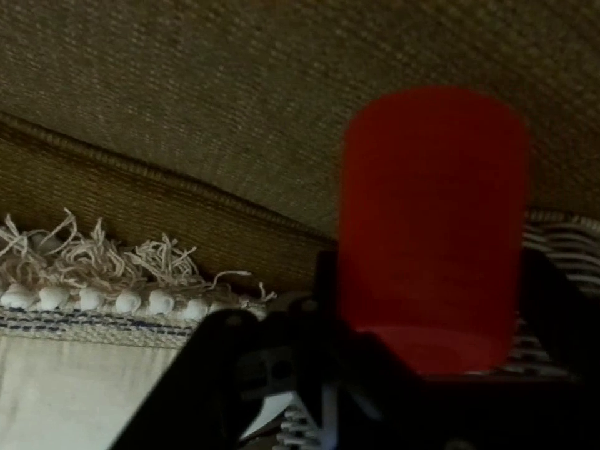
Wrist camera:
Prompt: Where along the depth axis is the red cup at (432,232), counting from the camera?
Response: Close to 5.1 inches.

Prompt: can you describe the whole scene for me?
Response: a dark gripper is holding a red cup-like object in front of brown woven fabric that looks like upholstery. below it on the left there's a pale cloth with a frayed, knotted fringe, and some striped woven material shows behind the gripper. the lighting is pretty dim.

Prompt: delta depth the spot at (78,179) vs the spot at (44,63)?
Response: Looks like 3.2 inches.

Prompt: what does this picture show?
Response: a black gripper with a red cup-shaped object, seen against brown textured fabric and a fringed pale cloth.

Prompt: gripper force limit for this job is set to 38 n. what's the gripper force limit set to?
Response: 38 n

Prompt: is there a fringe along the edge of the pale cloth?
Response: yes, the pale cloth has a frayed fringe along its edge.

